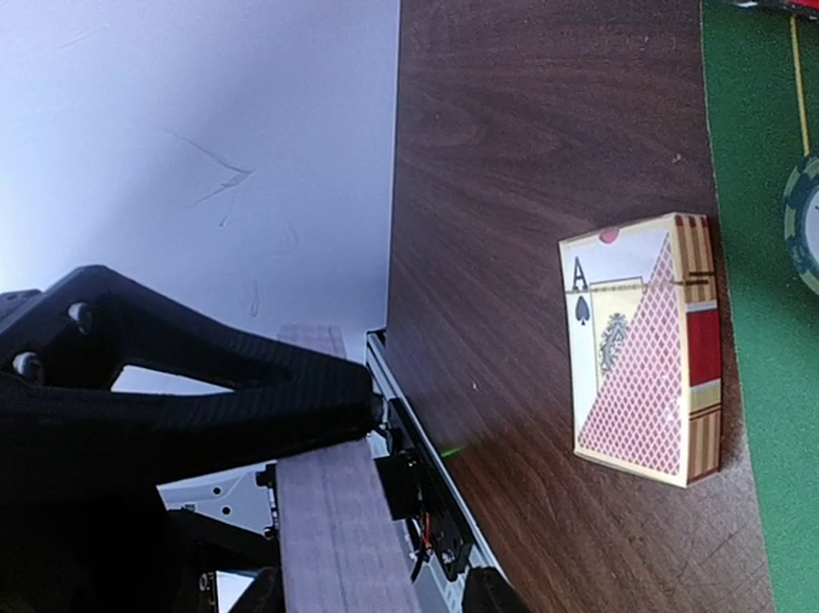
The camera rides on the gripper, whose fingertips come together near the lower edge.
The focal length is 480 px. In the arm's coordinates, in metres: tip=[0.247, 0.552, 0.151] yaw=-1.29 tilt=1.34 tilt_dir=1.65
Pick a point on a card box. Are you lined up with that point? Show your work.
Card box: at (649, 356)
Spot straight below the gripper: (380, 593)
Gap right in the picture ≈ -0.041 m (measured in the arm's xy plane; from this camera angle, the point appears right of the landing spot)
Gap up in the picture ≈ 0.033 m
Picture right, in the arm's axes = (cos(yaw), sin(yaw)) = (cos(-1.29), sin(-1.29)) = (0.277, -0.961)
Picture up, in the arm's axes = (-sin(yaw), cos(yaw)) = (0.961, 0.277)
Move = gap right × picture right + gap up × picture up = -0.041 × (0.277, -0.961) + 0.033 × (0.961, 0.277) = (0.020, 0.049) m
Target = tip + move = (0.247, 0.552) + (0.020, 0.049) = (0.267, 0.601) m
Length of the move = √(0.020² + 0.049²) = 0.053 m
Lined up (within 0.02 m)? 0.053 ≥ 0.02, so no
